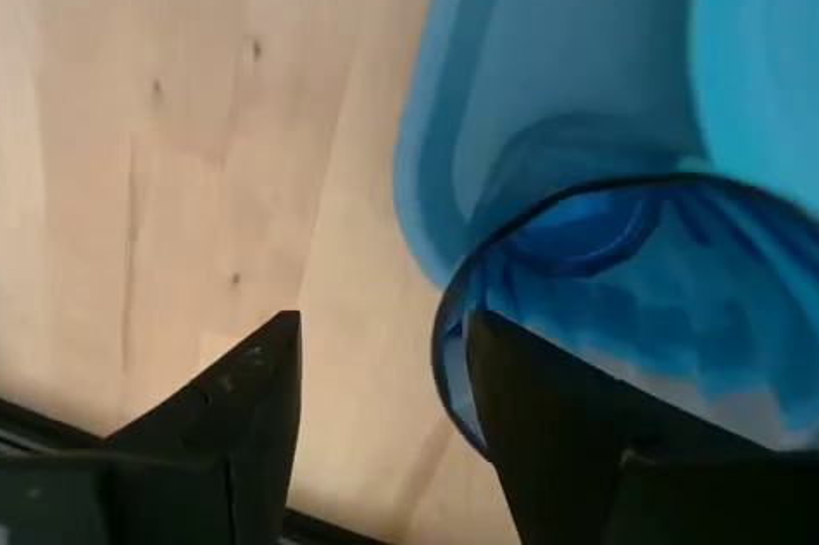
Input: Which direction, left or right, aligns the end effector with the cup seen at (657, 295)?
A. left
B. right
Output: B. right
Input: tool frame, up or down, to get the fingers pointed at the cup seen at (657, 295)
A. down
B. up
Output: A. down
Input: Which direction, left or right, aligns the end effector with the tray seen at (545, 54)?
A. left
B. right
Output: B. right
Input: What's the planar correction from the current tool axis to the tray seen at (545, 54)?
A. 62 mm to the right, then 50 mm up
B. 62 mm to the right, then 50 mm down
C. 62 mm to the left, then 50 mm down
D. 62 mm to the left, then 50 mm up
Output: A. 62 mm to the right, then 50 mm up
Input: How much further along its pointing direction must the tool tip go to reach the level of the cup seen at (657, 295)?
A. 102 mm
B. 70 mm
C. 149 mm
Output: A. 102 mm
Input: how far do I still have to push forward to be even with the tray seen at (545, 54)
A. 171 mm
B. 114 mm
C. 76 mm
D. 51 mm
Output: B. 114 mm
